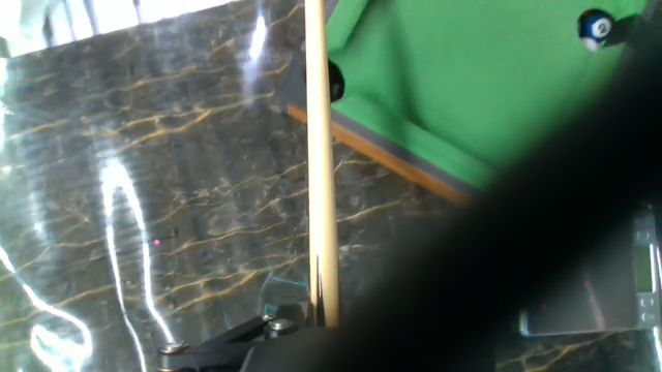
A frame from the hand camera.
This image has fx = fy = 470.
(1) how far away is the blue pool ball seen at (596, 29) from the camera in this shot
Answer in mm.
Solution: 399 millimeters.
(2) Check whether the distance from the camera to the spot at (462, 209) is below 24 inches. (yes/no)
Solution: Yes.
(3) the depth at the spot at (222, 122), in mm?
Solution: 412 millimeters.
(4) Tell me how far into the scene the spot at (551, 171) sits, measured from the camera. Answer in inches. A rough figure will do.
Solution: 15 inches.
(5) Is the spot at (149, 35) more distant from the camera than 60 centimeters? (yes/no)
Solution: No.
